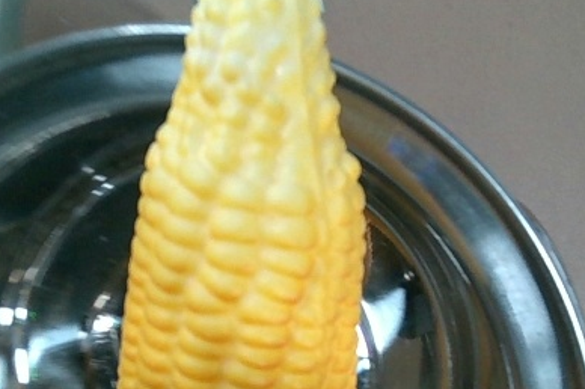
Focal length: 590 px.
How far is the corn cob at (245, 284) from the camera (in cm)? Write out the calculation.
Real span: about 4.2 cm
Edges: (129, 276), (361, 292)
Apparent span = sqrt((361 - 129)^2 + (292 - 276)^2) = 233 px
Distance from the camera = focal length * real span / apparent span = 590 * 4.2 / 233 = 10.6 cm
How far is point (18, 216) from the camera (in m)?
0.210
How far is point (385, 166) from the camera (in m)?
0.146
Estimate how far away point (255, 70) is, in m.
0.091
